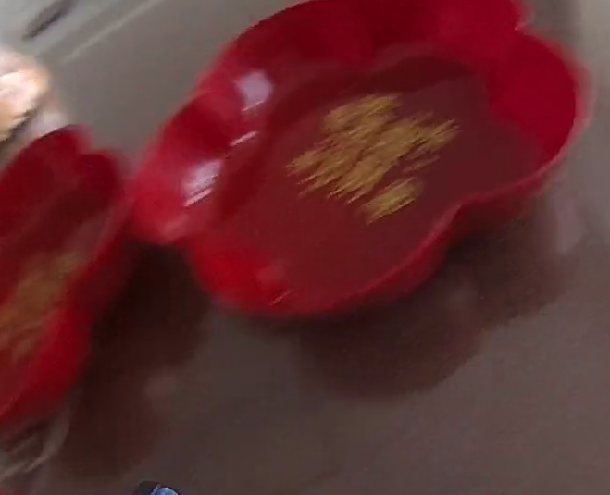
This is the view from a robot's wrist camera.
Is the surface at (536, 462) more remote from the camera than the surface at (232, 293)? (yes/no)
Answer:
no
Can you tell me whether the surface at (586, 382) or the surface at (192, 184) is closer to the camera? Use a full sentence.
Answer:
Weighing the surface at (586, 382) against the surface at (192, 184) for camera distance, the nearer is the surface at (586, 382).
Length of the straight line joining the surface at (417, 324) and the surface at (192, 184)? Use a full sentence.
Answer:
Measured in 3D, the distance from the surface at (417, 324) to the surface at (192, 184) is 12.1 centimeters.
